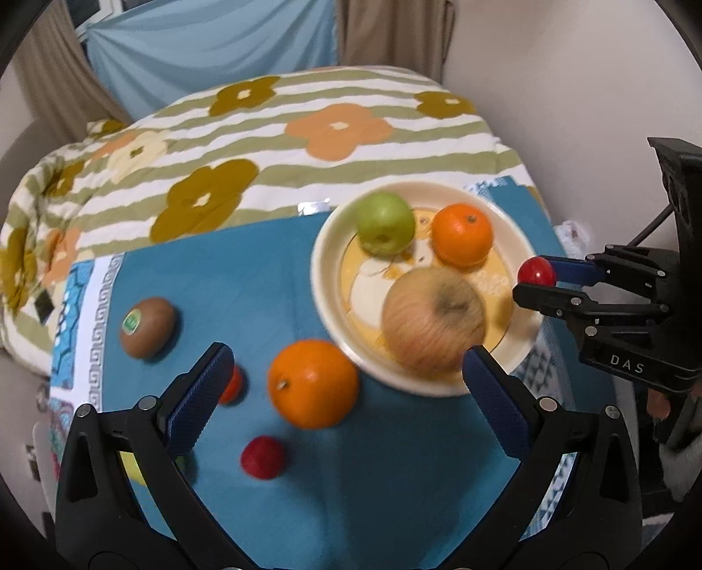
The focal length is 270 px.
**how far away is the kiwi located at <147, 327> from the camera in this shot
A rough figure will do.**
7 inches or so.

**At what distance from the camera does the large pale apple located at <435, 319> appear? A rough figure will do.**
Looks like 6 inches.

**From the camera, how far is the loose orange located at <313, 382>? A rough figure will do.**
Roughly 6 inches.

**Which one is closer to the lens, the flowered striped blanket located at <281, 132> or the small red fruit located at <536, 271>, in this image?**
The small red fruit is closest.

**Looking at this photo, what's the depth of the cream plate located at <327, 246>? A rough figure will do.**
I'd say 9 inches.

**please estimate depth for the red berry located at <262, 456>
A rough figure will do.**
That's 6 inches.

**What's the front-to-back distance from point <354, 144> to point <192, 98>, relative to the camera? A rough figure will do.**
Close to 7 inches.

